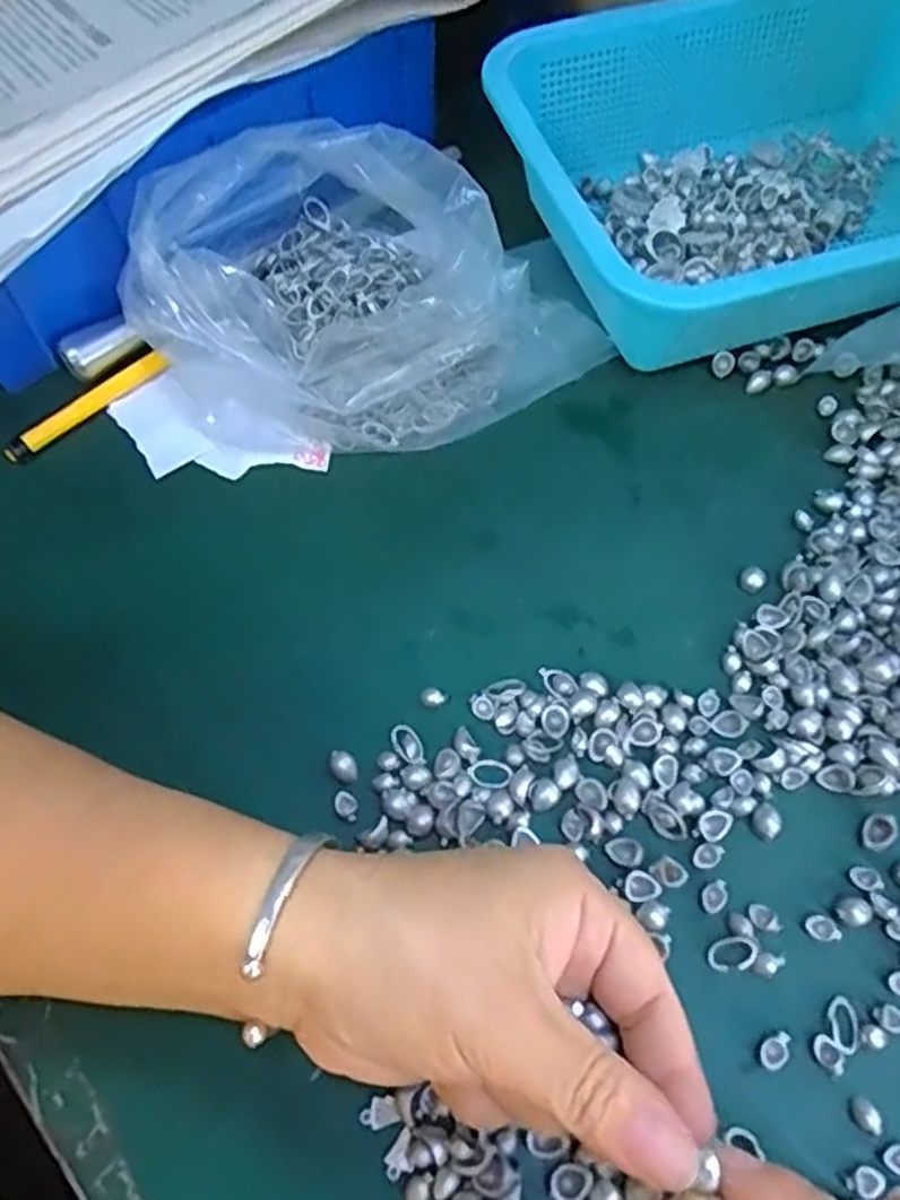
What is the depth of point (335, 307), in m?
0.330
